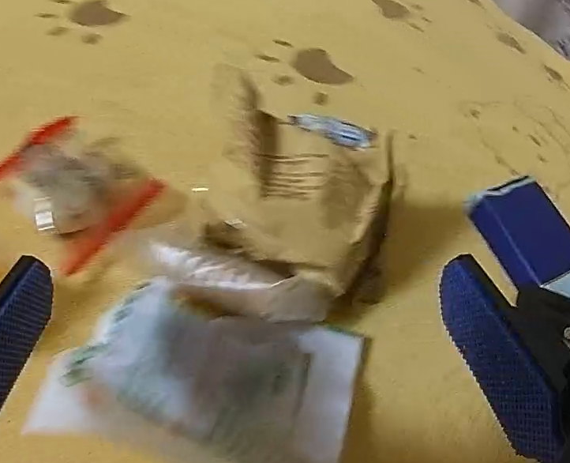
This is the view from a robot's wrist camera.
range to the point at 422,160	11.1 inches
depth to the point at 103,239	7.6 inches
viewer distance to the point at 199,280	6.7 inches
the point at 71,393 camera depth	5.2 inches
the point at 449,25 camera distance	16.0 inches
